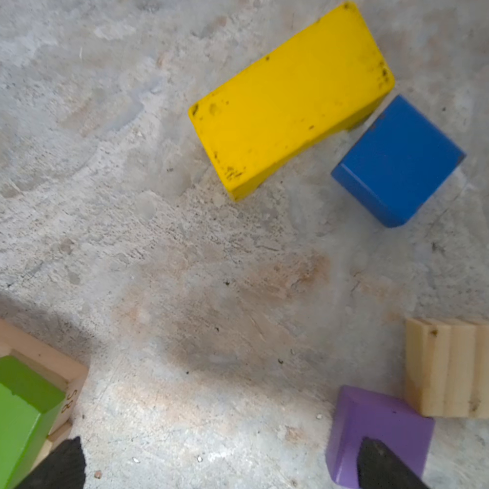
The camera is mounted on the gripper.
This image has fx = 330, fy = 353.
**To hold on to the yellow bar at (318, 85) with a single half-width crop, which side should I cut away, right or left?**
left

**Is the x-value of the green bar at (9, 408) larger than that of the yellow bar at (318, 85) in the image?**
no

**A crop window is centered on the green bar at (9, 408). To re-center it on the tan block at (458, 353), which way should it slide, left or right?**
right

**Would someone who claims the tan block at (458, 353) lies left of the image centre be mistaken?**
yes

